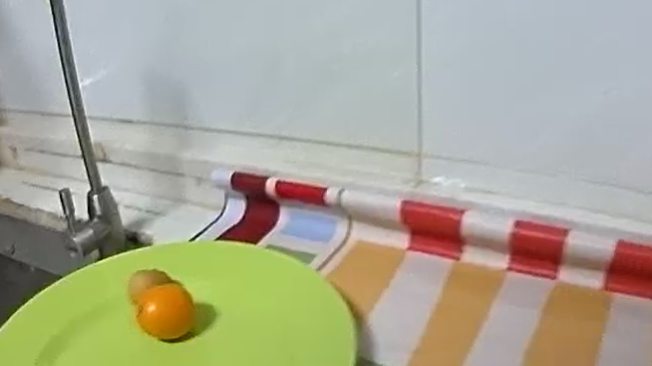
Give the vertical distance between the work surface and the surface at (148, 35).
Its height is 13.8 centimeters.

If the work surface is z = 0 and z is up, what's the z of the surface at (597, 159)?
It's 7.7 centimeters up.

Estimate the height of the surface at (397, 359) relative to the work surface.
It's 0.0 centimeters up.

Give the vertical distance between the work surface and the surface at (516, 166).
It's 6.4 centimeters up.

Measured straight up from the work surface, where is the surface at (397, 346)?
It's 0.0 centimeters up.

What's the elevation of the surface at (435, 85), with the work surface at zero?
Its height is 11.1 centimeters.

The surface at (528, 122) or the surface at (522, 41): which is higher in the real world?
The surface at (522, 41) is higher.

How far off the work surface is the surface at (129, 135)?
Its height is 4.8 centimeters.

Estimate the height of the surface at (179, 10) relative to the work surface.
It's 15.7 centimeters up.

